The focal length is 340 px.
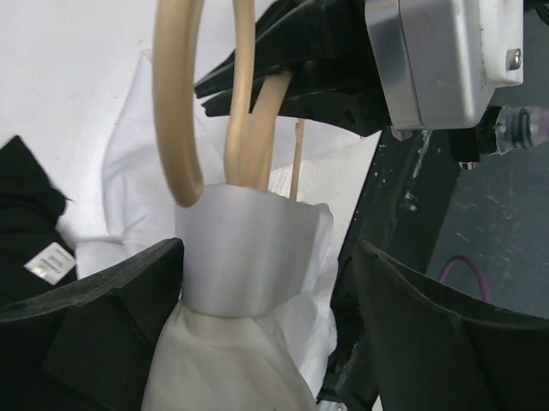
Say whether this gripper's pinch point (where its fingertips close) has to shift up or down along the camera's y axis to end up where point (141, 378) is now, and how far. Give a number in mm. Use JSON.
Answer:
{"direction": "down", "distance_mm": 41}

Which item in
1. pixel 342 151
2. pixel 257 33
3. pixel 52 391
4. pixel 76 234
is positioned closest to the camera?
pixel 52 391

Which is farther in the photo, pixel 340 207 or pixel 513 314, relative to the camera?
pixel 340 207

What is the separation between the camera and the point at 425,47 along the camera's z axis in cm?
8.5

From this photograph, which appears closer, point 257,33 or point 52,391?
point 52,391

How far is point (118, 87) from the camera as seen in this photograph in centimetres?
35.5

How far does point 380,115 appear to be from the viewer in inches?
5.95

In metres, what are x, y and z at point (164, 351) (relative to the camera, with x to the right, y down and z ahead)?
(-0.039, 0.049, 0.113)

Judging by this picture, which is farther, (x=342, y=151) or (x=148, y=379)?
(x=342, y=151)

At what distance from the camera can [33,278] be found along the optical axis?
12.41 inches

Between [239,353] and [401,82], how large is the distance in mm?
97

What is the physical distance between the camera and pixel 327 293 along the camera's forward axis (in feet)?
1.46

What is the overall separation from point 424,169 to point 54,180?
44.7 cm

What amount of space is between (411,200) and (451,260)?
115 mm

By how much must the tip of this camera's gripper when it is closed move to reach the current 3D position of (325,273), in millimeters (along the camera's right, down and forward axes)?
(67, 69, 293)

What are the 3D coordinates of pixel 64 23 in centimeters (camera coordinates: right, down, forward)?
(-21.6, -18.8, 33.6)

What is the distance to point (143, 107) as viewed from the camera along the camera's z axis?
1.191 feet

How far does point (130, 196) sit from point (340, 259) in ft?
0.88

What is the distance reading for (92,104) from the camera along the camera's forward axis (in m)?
0.35

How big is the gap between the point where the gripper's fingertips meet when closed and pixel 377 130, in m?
0.07

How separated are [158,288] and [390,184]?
1.242 feet

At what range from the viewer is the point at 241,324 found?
0.12 m

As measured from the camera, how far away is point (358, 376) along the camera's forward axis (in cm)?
32.6

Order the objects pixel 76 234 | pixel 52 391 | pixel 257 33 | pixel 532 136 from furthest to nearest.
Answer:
pixel 76 234 > pixel 257 33 > pixel 532 136 > pixel 52 391

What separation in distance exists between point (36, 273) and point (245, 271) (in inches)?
11.93

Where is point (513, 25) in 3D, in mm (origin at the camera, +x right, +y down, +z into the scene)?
(63, -49, 89)

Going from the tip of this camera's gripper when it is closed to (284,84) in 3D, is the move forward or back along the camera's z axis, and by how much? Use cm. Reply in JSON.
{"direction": "forward", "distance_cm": 3.0}
